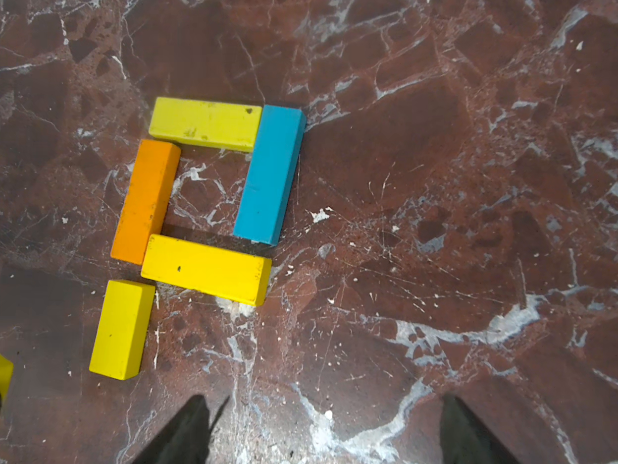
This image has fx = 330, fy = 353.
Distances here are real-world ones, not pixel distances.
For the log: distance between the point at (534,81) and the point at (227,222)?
22.8 centimetres

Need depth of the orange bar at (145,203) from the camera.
25.4 centimetres

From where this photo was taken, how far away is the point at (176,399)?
24.5 centimetres

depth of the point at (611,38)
20.1 centimetres

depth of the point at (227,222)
25.2 centimetres

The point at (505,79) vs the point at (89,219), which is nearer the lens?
the point at (505,79)

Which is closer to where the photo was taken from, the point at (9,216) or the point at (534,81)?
the point at (534,81)

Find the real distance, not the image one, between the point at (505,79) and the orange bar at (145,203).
26.6 centimetres

